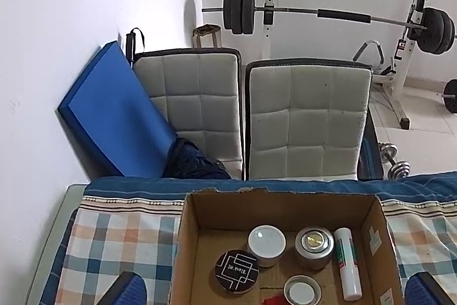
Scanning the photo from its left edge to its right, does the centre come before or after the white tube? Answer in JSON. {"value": "before"}
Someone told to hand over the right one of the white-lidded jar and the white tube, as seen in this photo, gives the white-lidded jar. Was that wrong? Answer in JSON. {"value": "yes"}
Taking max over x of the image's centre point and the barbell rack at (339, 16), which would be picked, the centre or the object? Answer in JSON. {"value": "the object"}
